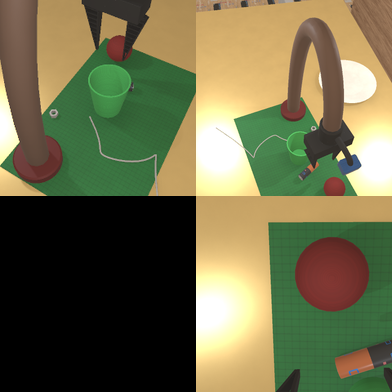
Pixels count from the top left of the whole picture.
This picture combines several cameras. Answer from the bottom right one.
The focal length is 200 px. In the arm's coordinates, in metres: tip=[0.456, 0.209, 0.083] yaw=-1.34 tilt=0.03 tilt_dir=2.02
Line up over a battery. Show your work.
Battery: at (371, 357)
Where the gripper would land: (338, 334)
Error right in the picture ≈ 0.031 m
Error up in the picture ≈ -0.016 m
Picture right, in the arm's axes = (cos(yaw), sin(yaw)) = (cos(-1.34), sin(-1.34)) = (0.229, -0.973)
Picture up, in the arm's axes = (-sin(yaw), cos(yaw)) = (0.973, 0.229)
Move = error right * picture right + error up * picture up = 0.031 * (0.229, -0.973) + (-0.016) * (0.973, 0.229) = (-0.008, -0.034) m
New position = tip + move = (0.456, 0.209) + (-0.008, -0.034) = (0.448, 0.175) m
Distance to move = sqrt((-0.008)^2 + (-0.034)^2) = 0.035 m
Lined up before the move (within 0.02 m)? 0.035 >= 0.02, so no
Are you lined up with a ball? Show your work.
Ball: at (332, 274)
Where the gripper would land: (338, 334)
Error right in the picture ≈ -0.005 m
Error up in the picture ≈ 0.069 m
Picture right, in the arm's axes = (cos(yaw), sin(yaw)) = (cos(-1.34), sin(-1.34)) = (0.229, -0.973)
Picture up, in the arm's axes = (-sin(yaw), cos(yaw)) = (0.973, 0.229)
Move = error right * picture right + error up * picture up = -0.005 * (0.229, -0.973) + 0.069 * (0.973, 0.229) = (0.066, 0.021) m
New position = tip + move = (0.456, 0.209) + (0.066, 0.021) = (0.522, 0.230) m
Distance to move = sqrt(0.066^2 + 0.021^2) = 0.069 m
Lined up (within 0.02 m)? 0.069 >= 0.02, so no
